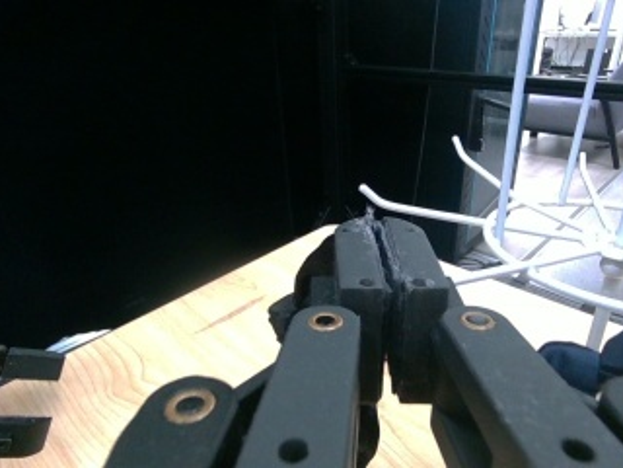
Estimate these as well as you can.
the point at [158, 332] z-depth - 45.2 centimeters
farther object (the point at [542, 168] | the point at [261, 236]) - The point at [542, 168]
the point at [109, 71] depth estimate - 95.5 centimeters
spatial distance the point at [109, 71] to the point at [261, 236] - 65.8 centimeters
